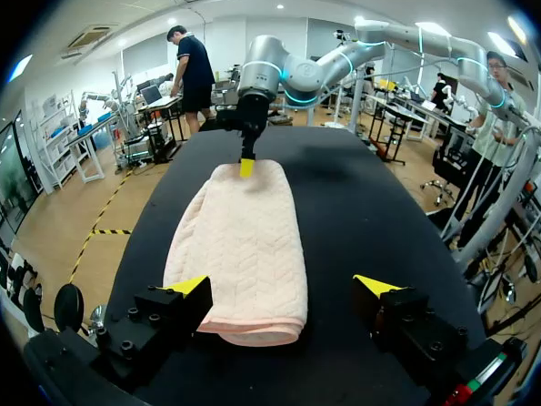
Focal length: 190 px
Give the pixel coordinates of the towel. Not visible? Then just say "none". (245,244)
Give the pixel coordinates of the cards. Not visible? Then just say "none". none
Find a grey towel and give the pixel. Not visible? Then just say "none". none
distance camera point (168,143) about 206.9 cm
what is distance of point (235,285) to the camera about 23.2 cm
